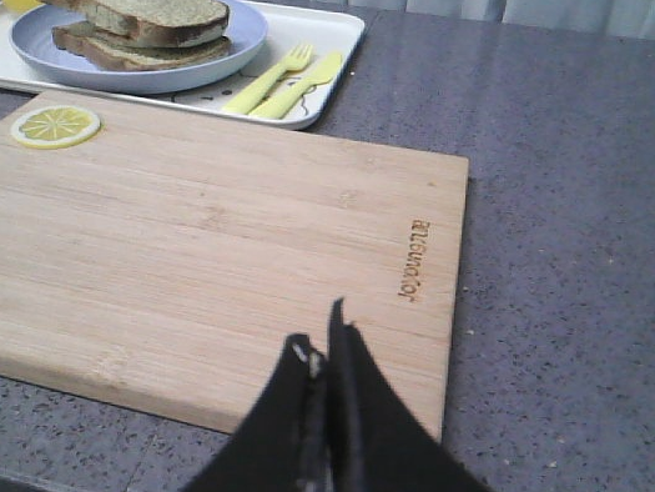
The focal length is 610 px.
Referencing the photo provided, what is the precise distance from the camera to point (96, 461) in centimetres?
25.6

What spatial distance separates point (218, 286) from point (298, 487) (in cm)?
25.1

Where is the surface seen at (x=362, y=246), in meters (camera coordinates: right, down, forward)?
(0.020, 0.000, 0.346)

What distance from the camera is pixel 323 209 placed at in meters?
0.372

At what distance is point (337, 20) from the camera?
66.1 cm

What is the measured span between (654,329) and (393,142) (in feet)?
0.736

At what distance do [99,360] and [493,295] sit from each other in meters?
0.208

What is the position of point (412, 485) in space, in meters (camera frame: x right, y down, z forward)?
(0.009, 0.026, 0.069)

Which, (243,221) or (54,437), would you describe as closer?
(54,437)

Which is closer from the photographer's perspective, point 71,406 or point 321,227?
point 71,406

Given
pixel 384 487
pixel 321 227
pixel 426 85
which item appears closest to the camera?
pixel 384 487

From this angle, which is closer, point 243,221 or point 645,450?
point 645,450

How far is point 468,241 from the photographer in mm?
384

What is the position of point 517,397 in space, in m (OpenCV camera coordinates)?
(0.088, 0.070, 0.294)

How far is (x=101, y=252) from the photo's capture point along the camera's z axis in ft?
1.084

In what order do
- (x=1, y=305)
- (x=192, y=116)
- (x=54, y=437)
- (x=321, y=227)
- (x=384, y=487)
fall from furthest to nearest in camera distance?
(x=192, y=116)
(x=321, y=227)
(x=1, y=305)
(x=54, y=437)
(x=384, y=487)

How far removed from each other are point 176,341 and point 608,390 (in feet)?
0.671

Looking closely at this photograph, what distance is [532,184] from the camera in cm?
44.1

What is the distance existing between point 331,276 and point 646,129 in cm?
34.7

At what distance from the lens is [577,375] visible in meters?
0.307

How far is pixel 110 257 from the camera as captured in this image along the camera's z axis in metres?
0.327

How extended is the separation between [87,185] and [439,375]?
0.241 m

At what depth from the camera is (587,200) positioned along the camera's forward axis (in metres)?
0.428
